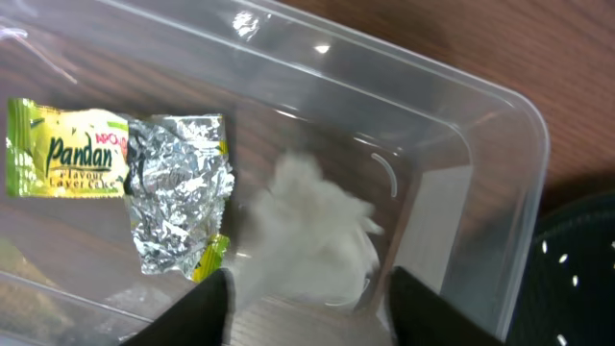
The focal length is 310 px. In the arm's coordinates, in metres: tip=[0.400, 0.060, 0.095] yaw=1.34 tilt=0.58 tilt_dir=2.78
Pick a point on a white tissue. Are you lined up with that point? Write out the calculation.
White tissue: pixel (310, 264)
Spot straight below the gripper: (294, 246)
Offset right in the image ~ 0.011 m
Offset up in the image ~ -0.012 m
Image right, in the arm's axes = (cos(yaw), sin(yaw)) = (cos(1.34), sin(1.34)) = (0.229, 0.973)
Image up, in the arm's axes = (-sin(yaw), cos(yaw)) = (-0.973, 0.229)
Move = offset right * image right + offset up * image up = 0.011 * (0.229, 0.973) + (-0.012) * (-0.973, 0.229) = (0.014, 0.008) m
New position = tip + move = (0.400, 0.060) + (0.014, 0.008) = (0.414, 0.068) m
Distance to move = sqrt(0.014**2 + 0.008**2) = 0.016 m
Lined up (within 0.02 m)? 0.016 < 0.02, so yes
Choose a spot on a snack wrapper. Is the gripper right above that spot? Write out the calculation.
Snack wrapper: pixel (64, 144)
Spot straight below the gripper: (294, 246)
Offset right in the image ~ -0.126 m
Offset up in the image ~ 0.057 m
Image right, in the arm's axes = (cos(yaw), sin(yaw)) = (cos(1.34), sin(1.34)) = (0.229, 0.973)
Image up, in the arm's axes = (-sin(yaw), cos(yaw)) = (-0.973, 0.229)
Move = offset right * image right + offset up * image up = -0.126 * (0.229, 0.973) + 0.057 * (-0.973, 0.229) = (-0.084, -0.110) m
New position = tip + move = (0.400, 0.060) + (-0.084, -0.110) = (0.316, -0.050) m
Distance to move = sqrt((-0.084)**2 + (-0.110)**2) = 0.138 m
Lined up (within 0.02 m)? 0.138 >= 0.02, so no
